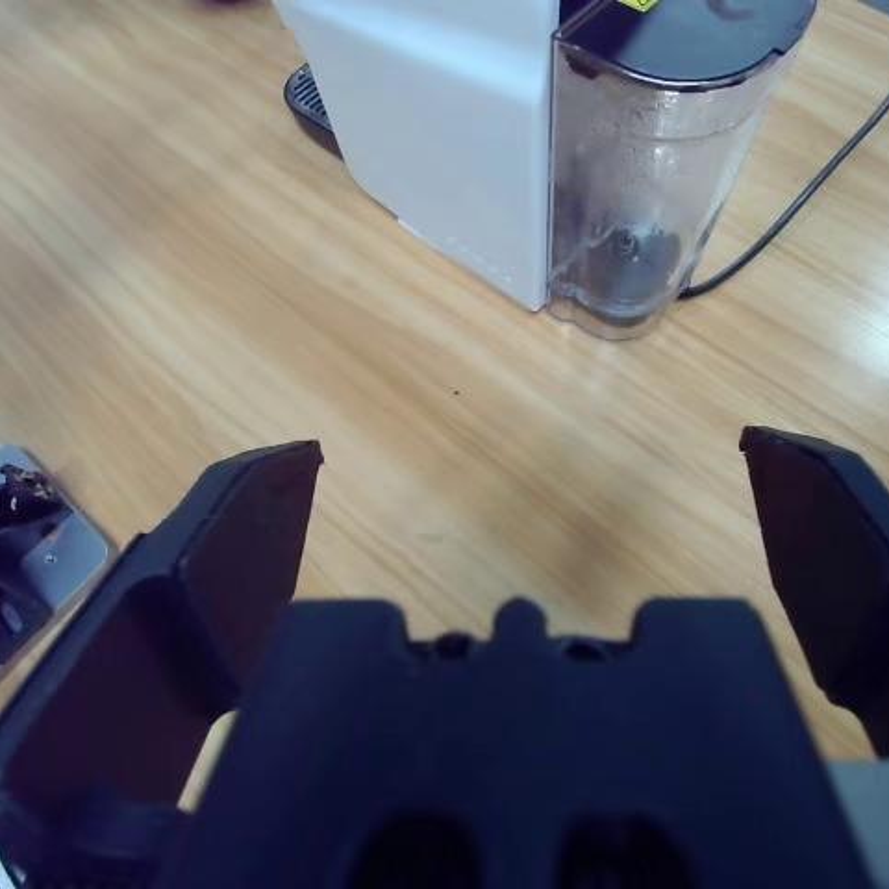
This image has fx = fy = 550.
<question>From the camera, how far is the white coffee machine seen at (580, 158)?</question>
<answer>0.239 m</answer>
